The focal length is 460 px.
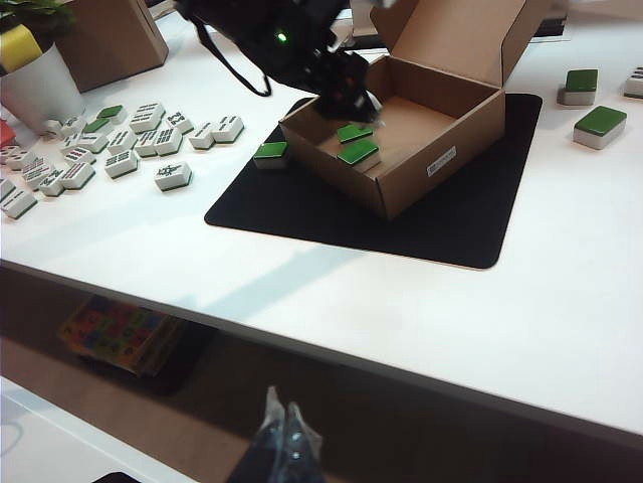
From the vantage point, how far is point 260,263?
50.8cm

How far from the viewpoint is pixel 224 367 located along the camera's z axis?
4.575 ft

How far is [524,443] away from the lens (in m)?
1.042

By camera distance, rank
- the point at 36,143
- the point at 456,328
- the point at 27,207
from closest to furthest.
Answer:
the point at 456,328
the point at 27,207
the point at 36,143

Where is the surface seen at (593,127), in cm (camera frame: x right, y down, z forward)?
(27.9, -11.8, 48.3)

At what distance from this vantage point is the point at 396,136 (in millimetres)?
594

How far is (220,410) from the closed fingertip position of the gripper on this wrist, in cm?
131.6

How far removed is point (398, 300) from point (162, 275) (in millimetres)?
284

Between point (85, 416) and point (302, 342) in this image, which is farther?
point (85, 416)

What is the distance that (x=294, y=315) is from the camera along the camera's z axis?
0.445 metres

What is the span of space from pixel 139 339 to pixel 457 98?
1.100 m

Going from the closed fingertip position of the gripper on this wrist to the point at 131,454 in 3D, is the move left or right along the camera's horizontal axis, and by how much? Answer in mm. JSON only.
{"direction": "left", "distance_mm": 164}

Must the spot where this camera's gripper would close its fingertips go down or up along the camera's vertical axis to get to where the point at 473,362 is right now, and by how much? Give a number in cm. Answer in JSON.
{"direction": "down", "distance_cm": 6.0}

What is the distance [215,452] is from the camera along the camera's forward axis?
1.217 m

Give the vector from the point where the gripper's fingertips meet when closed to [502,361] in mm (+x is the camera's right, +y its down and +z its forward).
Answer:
(146, 58, 263)

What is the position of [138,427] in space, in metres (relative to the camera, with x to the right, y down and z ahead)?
(-0.550, 0.543, 1.335)

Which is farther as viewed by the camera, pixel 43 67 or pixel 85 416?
pixel 85 416

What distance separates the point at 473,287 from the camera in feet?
1.351

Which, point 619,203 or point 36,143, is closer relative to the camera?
point 619,203

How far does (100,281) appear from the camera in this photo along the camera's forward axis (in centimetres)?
56.1

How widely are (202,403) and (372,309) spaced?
1.072 meters

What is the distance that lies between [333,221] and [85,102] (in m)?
0.769

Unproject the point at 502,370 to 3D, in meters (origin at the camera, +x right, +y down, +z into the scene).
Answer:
(0.135, 0.101, 0.354)

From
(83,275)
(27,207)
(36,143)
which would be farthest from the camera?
(36,143)

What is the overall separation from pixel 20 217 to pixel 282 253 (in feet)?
1.593

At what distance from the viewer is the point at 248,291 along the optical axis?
48.3 centimetres

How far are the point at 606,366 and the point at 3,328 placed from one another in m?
2.097
